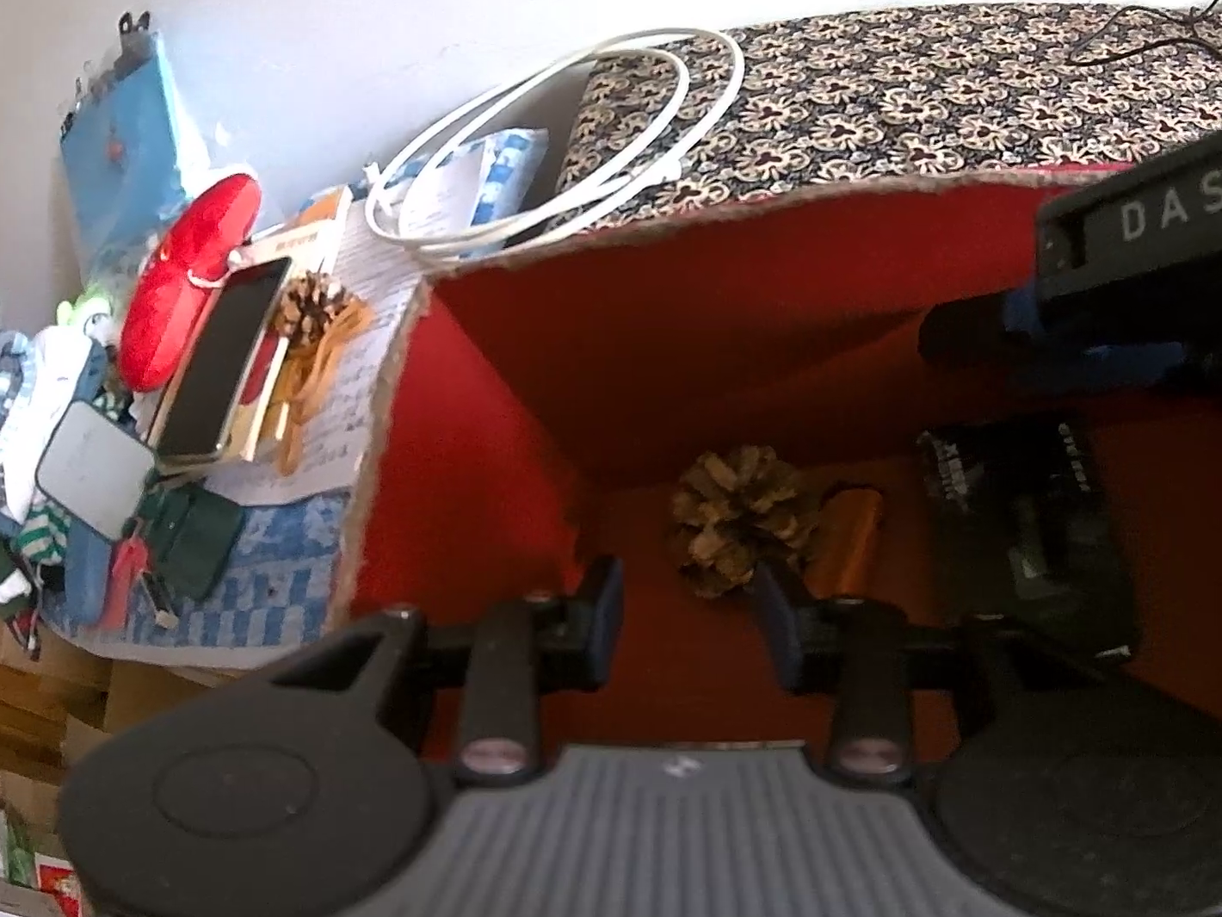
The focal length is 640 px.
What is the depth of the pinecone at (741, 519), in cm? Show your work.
Actual span ≈ 4.9 cm
Edge pixels: (677, 531), (820, 506)
Apparent span = √((820 - 677)² + (531 - 506)²) = 145 px
Distance = focal length × actual span / apparent span = 640 × 4.9 / 145 = 21.6 cm
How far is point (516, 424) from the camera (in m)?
0.19
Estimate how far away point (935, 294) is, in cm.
15.6
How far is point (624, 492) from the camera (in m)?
0.24
